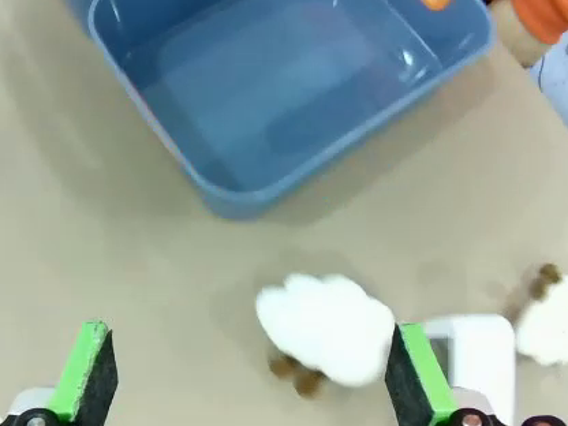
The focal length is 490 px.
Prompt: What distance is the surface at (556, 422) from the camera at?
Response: About 9 centimetres

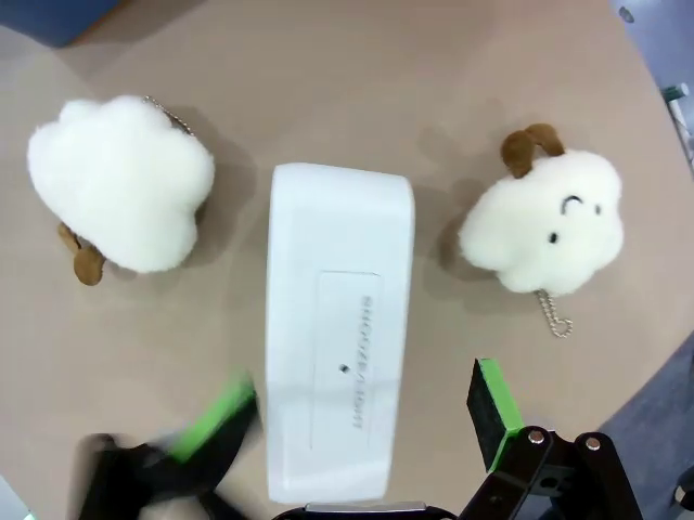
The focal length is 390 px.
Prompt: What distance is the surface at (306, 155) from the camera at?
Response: About 19 centimetres

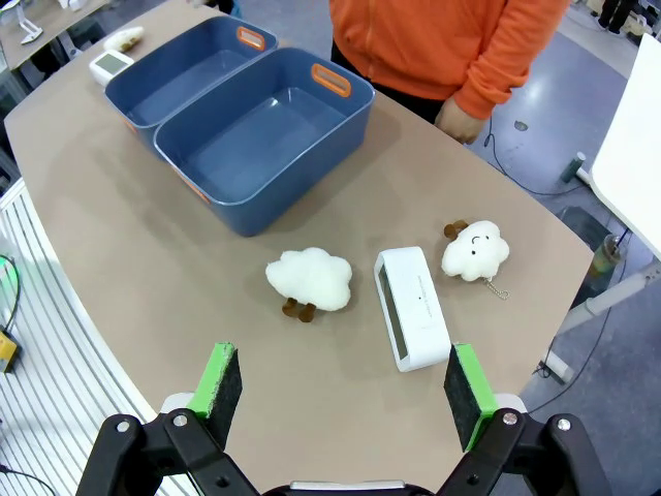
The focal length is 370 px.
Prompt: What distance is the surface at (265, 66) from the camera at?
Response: About 54 centimetres

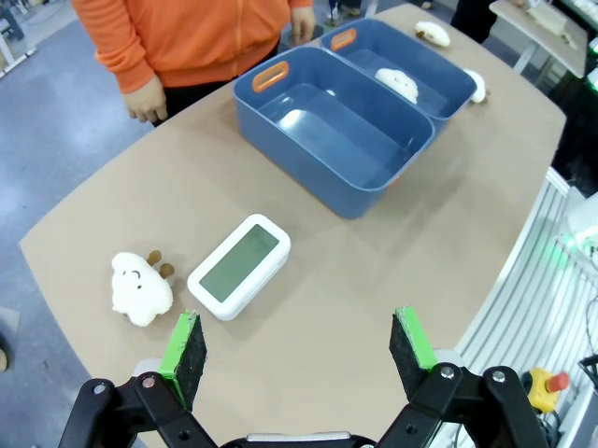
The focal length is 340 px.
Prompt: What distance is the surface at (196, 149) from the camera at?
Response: About 53 centimetres

